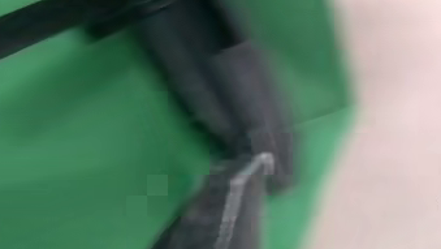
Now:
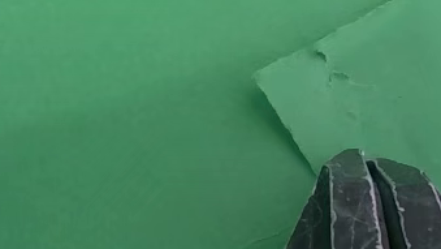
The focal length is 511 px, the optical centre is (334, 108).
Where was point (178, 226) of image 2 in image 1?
[90, 225]
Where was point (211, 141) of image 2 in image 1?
[128, 173]
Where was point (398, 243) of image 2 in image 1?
on the gripper
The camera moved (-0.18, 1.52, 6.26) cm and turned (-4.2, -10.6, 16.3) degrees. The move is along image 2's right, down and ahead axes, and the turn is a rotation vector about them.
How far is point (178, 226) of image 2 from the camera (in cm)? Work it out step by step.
In image 1: (90, 225)
Lens distortion: small
Corrected for the turn = (90, 225) rotated by (4.2, 10.6, -16.3) degrees = (233, 227)
Parallax in x = 233 − 178 = 55 px
Pixels from centre = 233 − 334 = -101 px
Depth = (focal length × move right − pixels from centre × move ahead) / parallax = (511 × (-0.18) − (-101) × 6.26) / 55 = (-91.98 − (-632.26)) / 55 = 540.28 / 55 = 9.8 cm
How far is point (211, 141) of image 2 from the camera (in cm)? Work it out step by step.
In image 1: (128, 173)
Lens distortion: small
Corrected for the turn = (128, 173) rotated by (4.2, 10.6, -16.3) degrees = (251, 172)
Parallax in x = 251 − 211 = 40 px
Pixels from centre = 251 − 334 = -83 px
Depth = (focal length × move right − pixels from centre × move ahead) / parallax = (511 × (-0.18) − (-83) × 6.26) / 40 = (-91.98 − (-519.58)) / 40 = 427.6 / 40 = 10.7 cm
